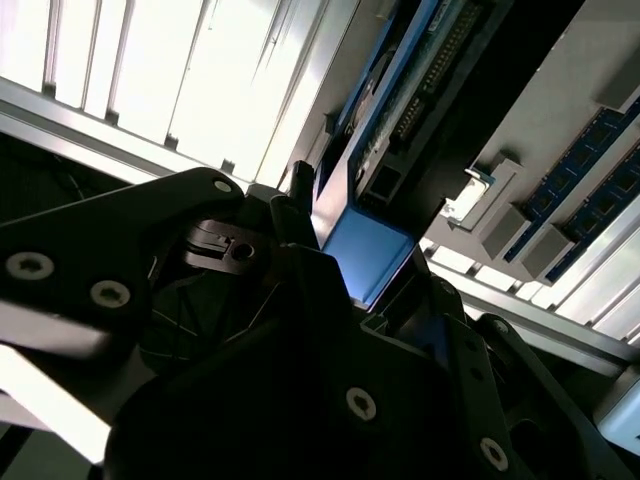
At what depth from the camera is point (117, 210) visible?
0.08 metres

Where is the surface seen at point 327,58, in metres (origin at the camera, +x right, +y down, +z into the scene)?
(0.005, -0.107, 0.234)

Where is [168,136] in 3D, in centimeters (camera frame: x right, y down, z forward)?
(-9.9, -6.7, 26.0)

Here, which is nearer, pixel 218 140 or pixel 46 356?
pixel 46 356

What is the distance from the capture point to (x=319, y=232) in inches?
5.15

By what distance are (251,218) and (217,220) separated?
0.038 ft

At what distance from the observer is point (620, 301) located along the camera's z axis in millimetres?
316

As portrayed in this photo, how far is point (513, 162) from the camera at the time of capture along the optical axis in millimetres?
242

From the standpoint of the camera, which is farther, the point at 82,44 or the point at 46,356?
the point at 82,44

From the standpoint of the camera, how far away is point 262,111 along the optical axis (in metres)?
0.25

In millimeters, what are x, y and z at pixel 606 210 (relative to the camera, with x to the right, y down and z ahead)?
(181, -17, 246)

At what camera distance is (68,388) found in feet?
0.20

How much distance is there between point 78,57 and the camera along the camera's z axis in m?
0.24

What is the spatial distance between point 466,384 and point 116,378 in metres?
0.07

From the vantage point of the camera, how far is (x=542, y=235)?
275 millimetres

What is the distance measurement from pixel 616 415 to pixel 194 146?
40.9cm

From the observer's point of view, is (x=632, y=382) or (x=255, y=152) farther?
(x=632, y=382)

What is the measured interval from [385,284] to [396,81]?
65 mm

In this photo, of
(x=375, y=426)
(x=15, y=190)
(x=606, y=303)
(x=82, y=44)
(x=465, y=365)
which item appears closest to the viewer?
(x=375, y=426)

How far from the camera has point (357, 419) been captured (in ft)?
0.20

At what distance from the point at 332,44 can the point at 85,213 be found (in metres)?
0.19

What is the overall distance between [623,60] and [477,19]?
0.654 ft

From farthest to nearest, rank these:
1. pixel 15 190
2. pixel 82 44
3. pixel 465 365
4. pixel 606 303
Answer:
pixel 15 190
pixel 606 303
pixel 82 44
pixel 465 365
